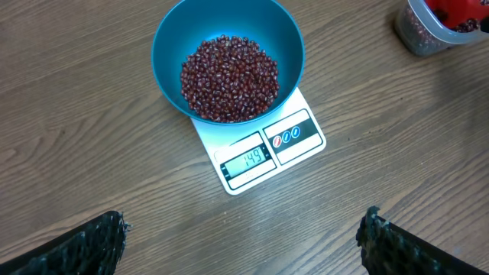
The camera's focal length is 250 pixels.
Getting the TCP in line with the blue bowl at x=164, y=46 takes 3.7 inches left and 1.6 inches up.
The straight-line distance between the gripper tips and the white scale at x=294, y=156 is 9.9 inches.
The remaining forward travel before the fingers are even with the blue bowl at x=164, y=46 is 9.3 inches.
